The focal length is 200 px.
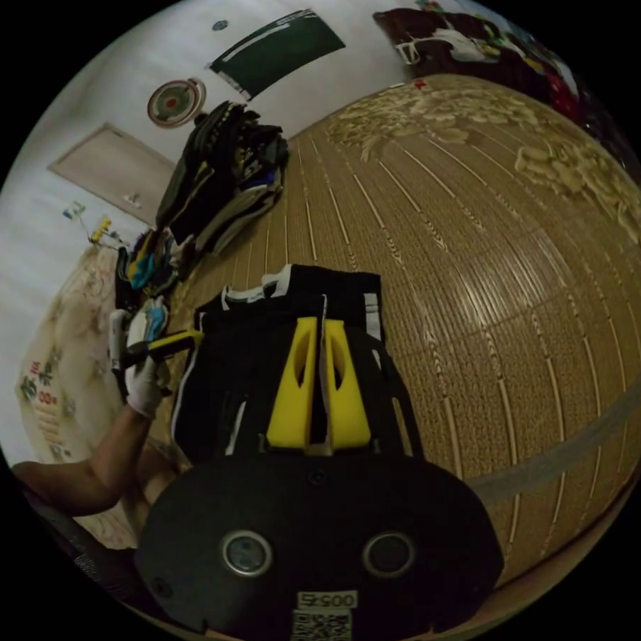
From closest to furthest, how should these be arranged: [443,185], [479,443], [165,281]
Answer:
[479,443] < [443,185] < [165,281]

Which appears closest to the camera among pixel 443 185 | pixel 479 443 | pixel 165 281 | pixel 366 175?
pixel 479 443

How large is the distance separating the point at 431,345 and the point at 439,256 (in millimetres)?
136

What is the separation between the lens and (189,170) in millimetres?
385

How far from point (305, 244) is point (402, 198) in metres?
0.23

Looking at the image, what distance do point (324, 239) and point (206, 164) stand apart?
40.6cm

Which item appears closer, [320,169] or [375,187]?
[375,187]

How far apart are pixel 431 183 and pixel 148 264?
1239 millimetres

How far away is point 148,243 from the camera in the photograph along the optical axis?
810 mm

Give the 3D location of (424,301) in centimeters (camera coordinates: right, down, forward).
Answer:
(14.3, -2.7, 25.4)

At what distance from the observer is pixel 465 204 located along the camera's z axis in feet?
0.84

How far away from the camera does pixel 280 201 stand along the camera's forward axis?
57.7cm

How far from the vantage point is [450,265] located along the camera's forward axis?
247 mm

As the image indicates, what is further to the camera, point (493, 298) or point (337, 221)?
point (337, 221)

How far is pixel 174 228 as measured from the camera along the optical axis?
53.5 centimetres

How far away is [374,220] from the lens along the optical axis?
347 millimetres

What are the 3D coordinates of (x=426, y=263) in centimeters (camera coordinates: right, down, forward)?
(15.7, -8.6, 26.8)

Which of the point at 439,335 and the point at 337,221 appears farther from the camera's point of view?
the point at 337,221

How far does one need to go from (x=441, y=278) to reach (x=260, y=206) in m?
0.59

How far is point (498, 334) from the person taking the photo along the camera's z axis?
18.7 centimetres

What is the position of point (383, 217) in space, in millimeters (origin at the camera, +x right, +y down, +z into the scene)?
(117, -194, 338)

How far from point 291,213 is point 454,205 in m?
0.41

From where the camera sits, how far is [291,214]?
51.1 cm
